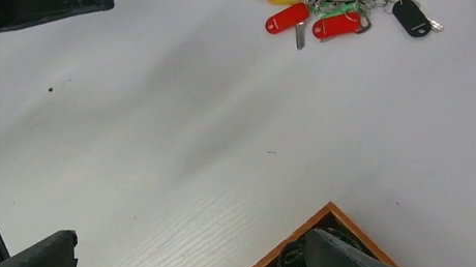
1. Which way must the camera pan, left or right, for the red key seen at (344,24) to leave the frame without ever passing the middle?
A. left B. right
A
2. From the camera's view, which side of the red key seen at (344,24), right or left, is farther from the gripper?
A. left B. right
B
